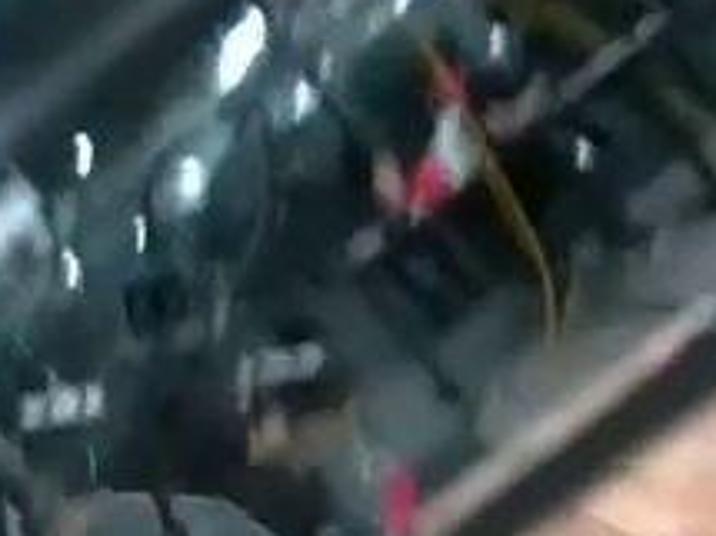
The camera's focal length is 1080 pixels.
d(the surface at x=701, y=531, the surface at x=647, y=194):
405.4 centimeters
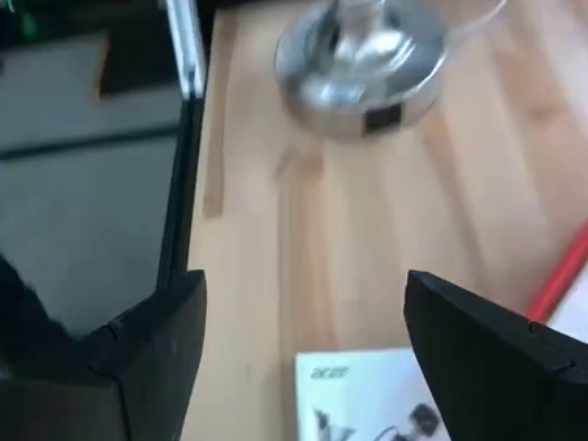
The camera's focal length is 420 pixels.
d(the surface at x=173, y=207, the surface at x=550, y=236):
25.2 centimeters
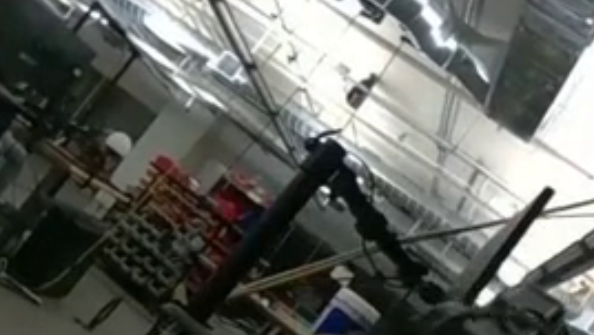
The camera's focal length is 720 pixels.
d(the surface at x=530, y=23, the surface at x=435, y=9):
80.6 centimeters
